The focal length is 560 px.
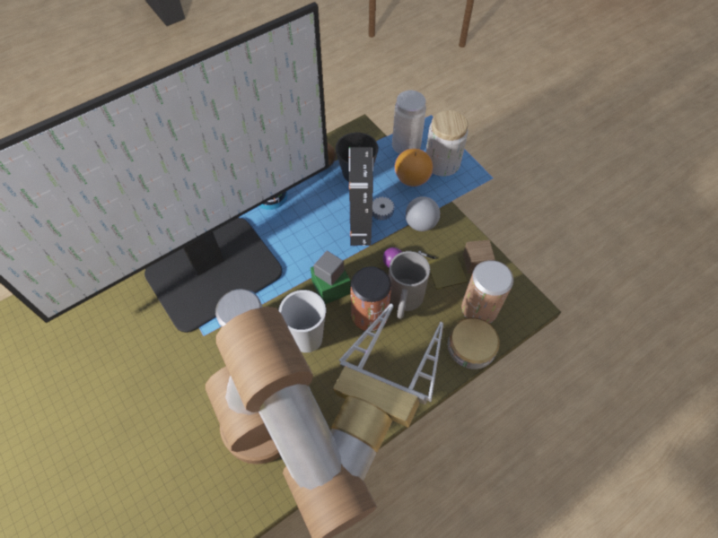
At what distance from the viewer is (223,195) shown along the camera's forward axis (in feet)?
2.956

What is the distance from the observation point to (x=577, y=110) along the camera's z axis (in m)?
2.128

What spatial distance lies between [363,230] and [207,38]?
1.703 meters

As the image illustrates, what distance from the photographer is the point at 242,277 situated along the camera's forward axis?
3.403 ft

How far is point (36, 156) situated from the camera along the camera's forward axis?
65.2 cm

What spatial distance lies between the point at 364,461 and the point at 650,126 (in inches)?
74.86

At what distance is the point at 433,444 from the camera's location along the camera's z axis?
4.908 feet

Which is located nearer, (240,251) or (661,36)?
(240,251)

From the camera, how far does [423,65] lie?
225.6 cm

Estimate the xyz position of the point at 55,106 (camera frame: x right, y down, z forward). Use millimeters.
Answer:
(-1162, -623, 2132)

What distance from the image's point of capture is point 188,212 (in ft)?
2.886

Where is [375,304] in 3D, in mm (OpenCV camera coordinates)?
(27, 57, 900)

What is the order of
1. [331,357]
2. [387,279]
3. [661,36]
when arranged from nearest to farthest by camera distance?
1. [387,279]
2. [331,357]
3. [661,36]

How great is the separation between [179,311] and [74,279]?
206 millimetres

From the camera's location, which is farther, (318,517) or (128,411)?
(128,411)

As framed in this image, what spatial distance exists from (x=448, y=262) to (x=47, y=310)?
684 mm

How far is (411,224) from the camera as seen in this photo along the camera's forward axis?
42.20 inches
